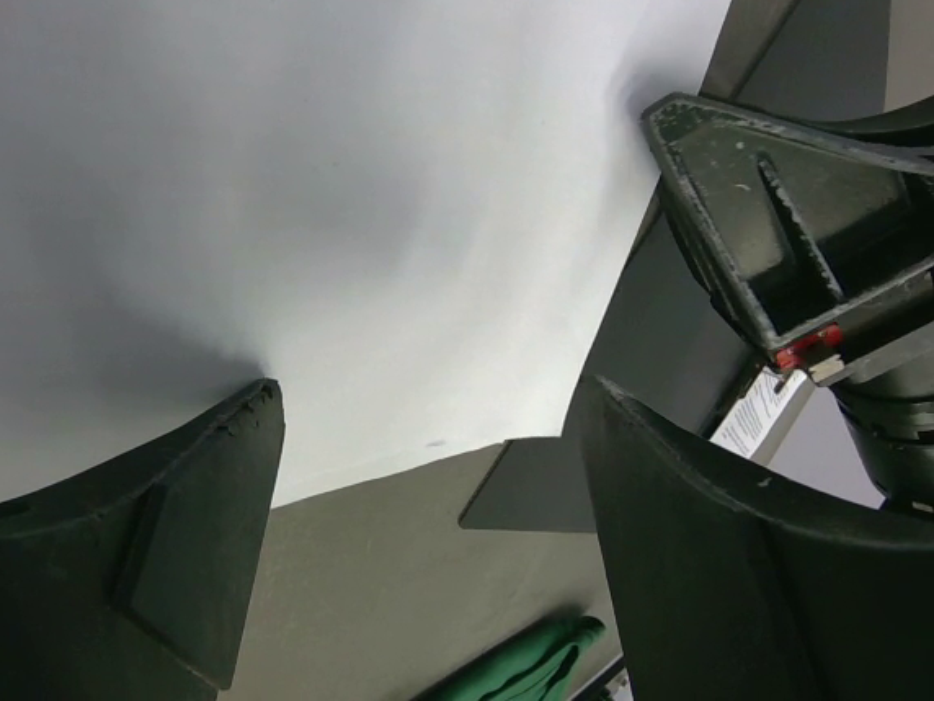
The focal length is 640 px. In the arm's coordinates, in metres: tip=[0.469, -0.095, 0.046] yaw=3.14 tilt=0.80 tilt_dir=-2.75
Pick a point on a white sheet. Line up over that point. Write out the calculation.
White sheet: at (301, 131)
Where the gripper would land: (360, 344)
Offset right in the image ~ -0.011 m
Offset up in the image ~ 0.059 m
Image right, in the arm's axes = (cos(yaw), sin(yaw)) = (cos(3.14), sin(3.14)) = (-1.000, 0.002)
Image up, in the arm's axes = (-sin(yaw), cos(yaw)) = (-0.002, -1.000)
Move = offset right * image right + offset up * image up = -0.011 * (-1.000, 0.002) + 0.059 * (-0.002, -1.000) = (0.011, -0.059) m
Target = tip + move = (0.469, -0.095) + (0.011, -0.059) = (0.480, -0.154) m
Distance to move = sqrt(0.011**2 + (-0.059)**2) = 0.060 m
Lined up before the move (within 0.02 m)? 0.060 >= 0.02, so no
